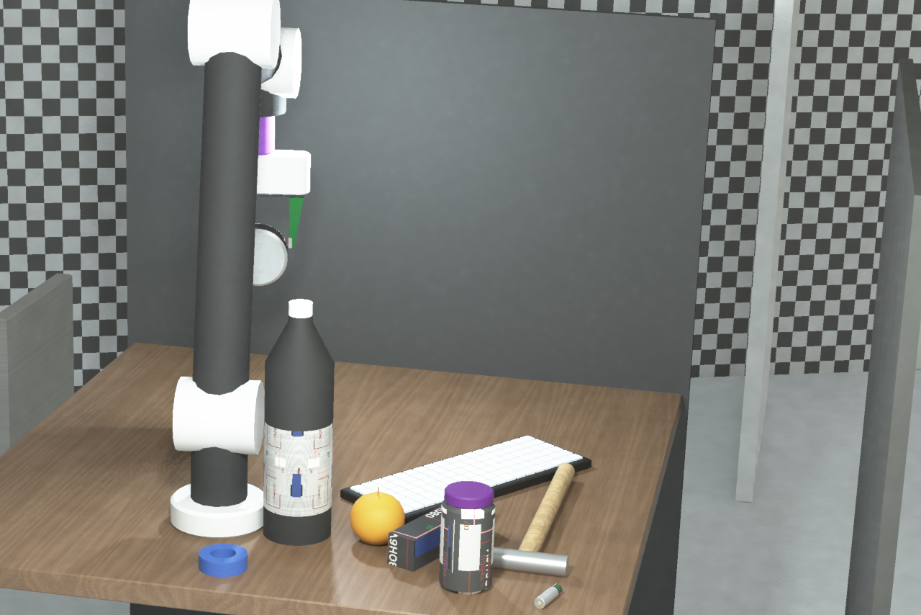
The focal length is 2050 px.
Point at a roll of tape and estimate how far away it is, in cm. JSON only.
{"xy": [223, 560], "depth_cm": 251.5}
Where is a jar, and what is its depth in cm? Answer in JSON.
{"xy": [467, 537], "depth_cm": 246.3}
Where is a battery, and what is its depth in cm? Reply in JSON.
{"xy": [547, 595], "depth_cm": 246.6}
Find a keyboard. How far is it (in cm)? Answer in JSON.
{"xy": [480, 465], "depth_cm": 287.1}
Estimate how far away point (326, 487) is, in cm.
261.7
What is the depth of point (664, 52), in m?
3.119
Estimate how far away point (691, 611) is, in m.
3.910
